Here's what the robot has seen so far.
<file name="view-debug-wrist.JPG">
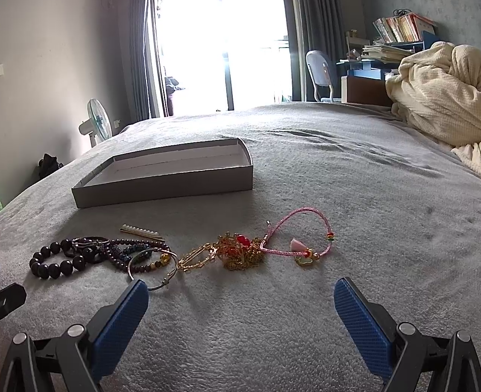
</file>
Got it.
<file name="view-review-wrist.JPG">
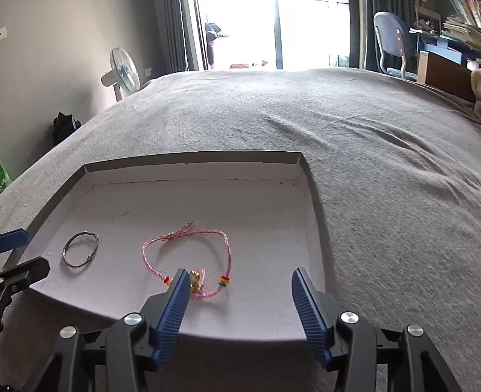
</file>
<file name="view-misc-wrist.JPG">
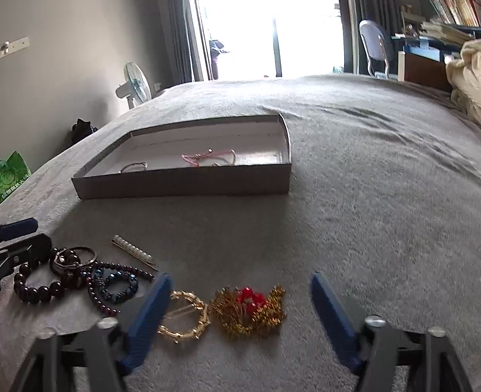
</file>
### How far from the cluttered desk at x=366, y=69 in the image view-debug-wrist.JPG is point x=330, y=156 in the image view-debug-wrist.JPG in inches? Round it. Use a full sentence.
Going straight from point x=330, y=156 in the image view-debug-wrist.JPG to the cluttered desk at x=366, y=69 in the image view-debug-wrist.JPG covers 61 inches.

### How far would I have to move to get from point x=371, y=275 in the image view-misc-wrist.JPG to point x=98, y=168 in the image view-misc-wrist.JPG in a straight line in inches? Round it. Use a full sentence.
A string stretched from point x=371, y=275 in the image view-misc-wrist.JPG to point x=98, y=168 in the image view-misc-wrist.JPG would measure 15 inches.

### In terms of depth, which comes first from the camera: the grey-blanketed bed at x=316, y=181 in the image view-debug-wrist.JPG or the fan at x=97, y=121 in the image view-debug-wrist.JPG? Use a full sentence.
Out of the grey-blanketed bed at x=316, y=181 in the image view-debug-wrist.JPG and the fan at x=97, y=121 in the image view-debug-wrist.JPG, closest to the camera is the grey-blanketed bed.

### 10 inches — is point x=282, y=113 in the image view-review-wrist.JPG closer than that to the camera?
No.

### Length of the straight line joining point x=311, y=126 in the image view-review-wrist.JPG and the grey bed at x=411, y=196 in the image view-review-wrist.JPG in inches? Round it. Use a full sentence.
Taking depth into account, point x=311, y=126 in the image view-review-wrist.JPG and the grey bed at x=411, y=196 in the image view-review-wrist.JPG are 8 inches apart.

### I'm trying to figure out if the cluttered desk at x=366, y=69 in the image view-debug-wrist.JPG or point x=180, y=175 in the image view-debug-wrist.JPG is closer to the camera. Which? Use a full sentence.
Between point x=180, y=175 in the image view-debug-wrist.JPG and the cluttered desk at x=366, y=69 in the image view-debug-wrist.JPG, the nearer to the camera turns out to be point x=180, y=175 in the image view-debug-wrist.JPG.

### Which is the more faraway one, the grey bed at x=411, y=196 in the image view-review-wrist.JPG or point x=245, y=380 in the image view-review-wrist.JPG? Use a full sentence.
From the camera's viewpoint, the farther of the grey bed at x=411, y=196 in the image view-review-wrist.JPG and point x=245, y=380 in the image view-review-wrist.JPG is the grey bed at x=411, y=196 in the image view-review-wrist.JPG.

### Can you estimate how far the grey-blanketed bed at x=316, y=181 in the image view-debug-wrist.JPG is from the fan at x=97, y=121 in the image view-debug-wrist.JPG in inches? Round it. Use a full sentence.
The 3D distance between the fan at x=97, y=121 in the image view-debug-wrist.JPG and the grey-blanketed bed at x=316, y=181 in the image view-debug-wrist.JPG comes to 75 inches.

